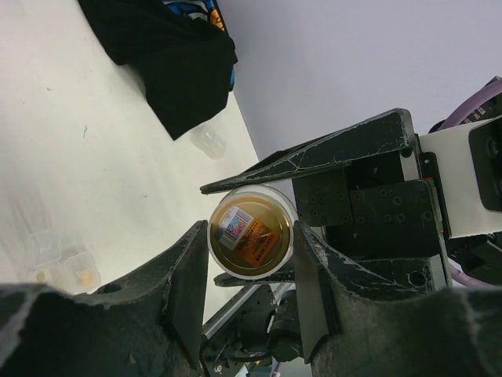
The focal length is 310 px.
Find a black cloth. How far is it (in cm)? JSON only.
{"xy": [183, 58], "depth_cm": 46.5}
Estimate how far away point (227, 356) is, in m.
0.452
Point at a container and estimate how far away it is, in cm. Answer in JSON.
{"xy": [249, 229], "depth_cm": 13.8}
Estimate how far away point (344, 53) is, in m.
0.607
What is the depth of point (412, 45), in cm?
54.7
